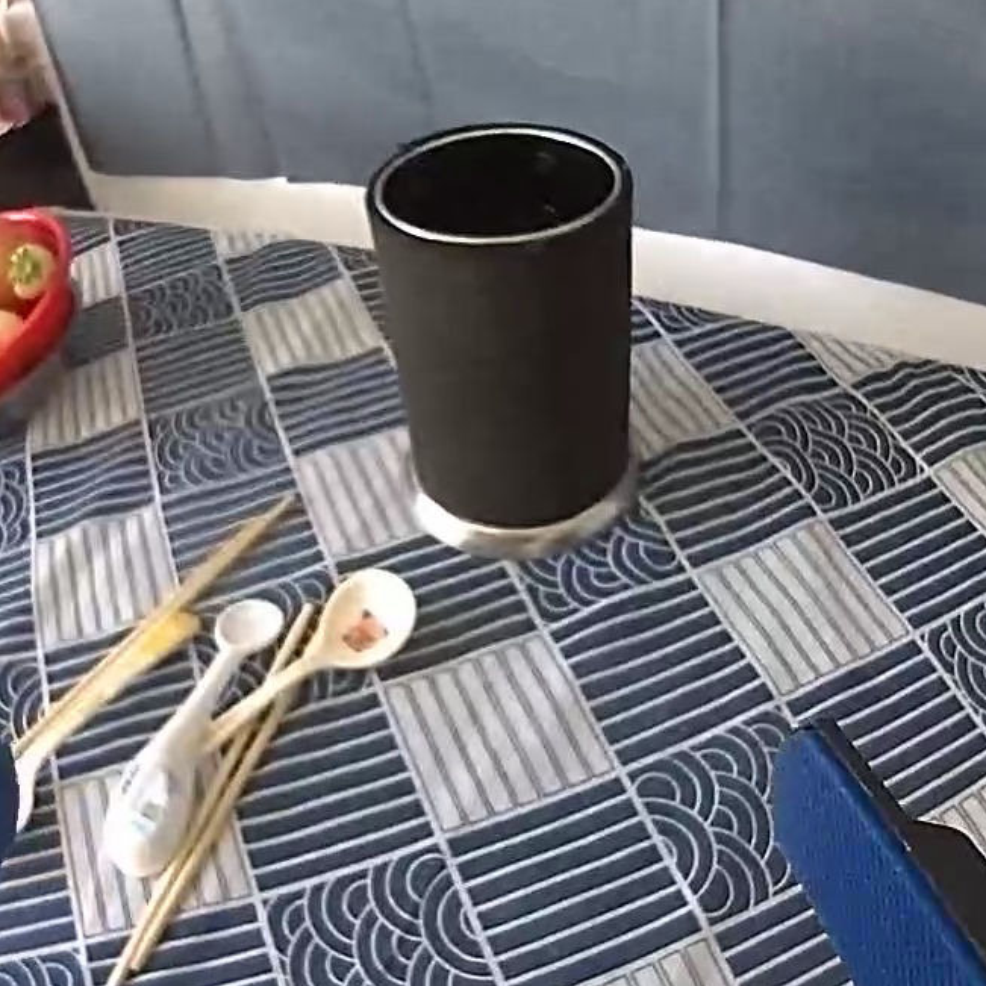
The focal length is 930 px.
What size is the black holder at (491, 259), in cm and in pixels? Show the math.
Actual size: about 19.6 cm
Edge pixels: (499, 126), (501, 555)
Apparent size = sqrt((501 - 499)^2 + (555 - 126)^2) = 429 px
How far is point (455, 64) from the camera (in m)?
0.566
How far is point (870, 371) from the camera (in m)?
0.469
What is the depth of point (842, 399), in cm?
46.1
